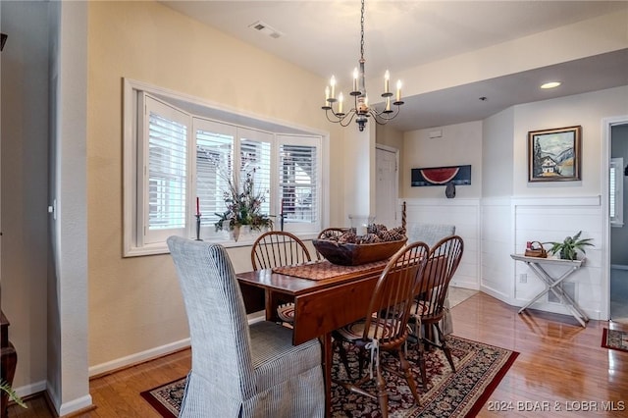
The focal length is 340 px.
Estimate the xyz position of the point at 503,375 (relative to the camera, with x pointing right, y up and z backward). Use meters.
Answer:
(1.33, -1.16, -2.39)

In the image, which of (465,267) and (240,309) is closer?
(240,309)

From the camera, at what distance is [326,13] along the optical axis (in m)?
2.76

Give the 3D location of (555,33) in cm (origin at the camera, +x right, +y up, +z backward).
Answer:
(209, 152, -296)

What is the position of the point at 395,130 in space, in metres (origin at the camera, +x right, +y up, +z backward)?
(1.31, 1.25, -5.48)

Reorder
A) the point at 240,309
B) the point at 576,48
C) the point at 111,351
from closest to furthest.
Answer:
the point at 240,309, the point at 111,351, the point at 576,48

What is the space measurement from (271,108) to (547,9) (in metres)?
2.48

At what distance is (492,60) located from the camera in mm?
3297

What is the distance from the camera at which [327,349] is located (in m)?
1.76

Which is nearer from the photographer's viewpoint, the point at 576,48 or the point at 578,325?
the point at 576,48

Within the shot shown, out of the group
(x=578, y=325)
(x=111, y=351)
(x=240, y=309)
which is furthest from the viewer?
(x=578, y=325)

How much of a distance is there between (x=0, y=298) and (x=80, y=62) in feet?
4.79

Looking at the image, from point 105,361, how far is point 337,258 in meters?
1.76

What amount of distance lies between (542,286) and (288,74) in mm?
3770

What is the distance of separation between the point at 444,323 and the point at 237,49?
121 inches

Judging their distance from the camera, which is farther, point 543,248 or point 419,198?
point 419,198

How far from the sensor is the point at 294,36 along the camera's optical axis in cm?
316

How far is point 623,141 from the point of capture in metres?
5.89

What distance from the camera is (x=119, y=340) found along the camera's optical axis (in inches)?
96.0

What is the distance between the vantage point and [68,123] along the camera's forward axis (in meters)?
1.88

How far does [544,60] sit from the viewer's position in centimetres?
302

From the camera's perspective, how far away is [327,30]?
3.04 metres

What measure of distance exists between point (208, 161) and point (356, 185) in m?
1.92
